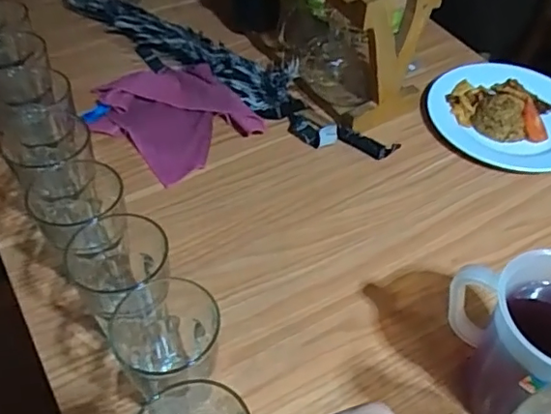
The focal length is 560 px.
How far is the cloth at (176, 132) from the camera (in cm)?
80.0
